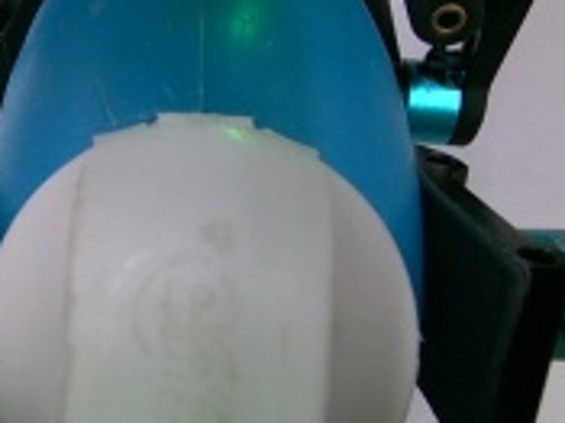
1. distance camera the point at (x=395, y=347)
About 73 millimeters from the camera.
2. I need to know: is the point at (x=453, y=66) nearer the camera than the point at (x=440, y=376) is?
no
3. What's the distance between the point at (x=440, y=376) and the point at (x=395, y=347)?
Close to 27 millimeters.
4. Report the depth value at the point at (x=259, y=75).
Estimated at 76 millimeters.
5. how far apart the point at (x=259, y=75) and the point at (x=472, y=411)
Just about 47 millimeters.
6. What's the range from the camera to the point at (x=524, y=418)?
Its depth is about 89 millimeters.
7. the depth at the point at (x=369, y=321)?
71 millimeters from the camera.
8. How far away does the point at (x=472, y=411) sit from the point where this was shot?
It's about 91 millimeters away.
